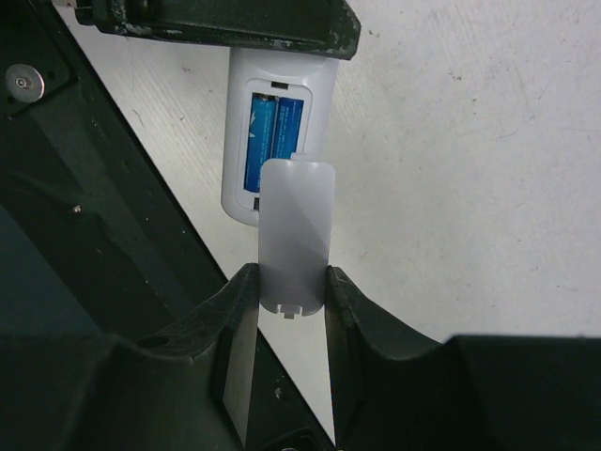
[request] Measure longest side of the blue battery at 264,105. A rough figure will do.
[reply] 4 cm
[request] Not the length, the width: how wide is the blue battery at 264,105? A rough figure will do.
[reply] 1 cm
[request] Could you estimate how far the blue battery at 264,105 is from the camera? A rough figure will do.
[reply] 15 cm
